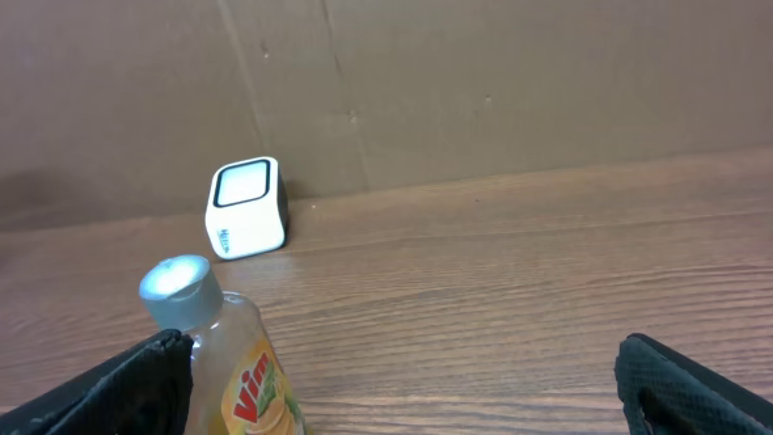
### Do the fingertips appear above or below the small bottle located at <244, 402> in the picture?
The fingertips appear above the small bottle located at <244, 402> in the picture.

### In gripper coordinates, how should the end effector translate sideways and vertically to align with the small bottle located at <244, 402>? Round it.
It's 9 centimeters left and 11 centimeters down in the gripper's frame.

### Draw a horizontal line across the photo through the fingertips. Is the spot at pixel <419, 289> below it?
No.

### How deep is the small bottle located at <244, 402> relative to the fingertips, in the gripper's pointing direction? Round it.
Approx. 8 centimeters.

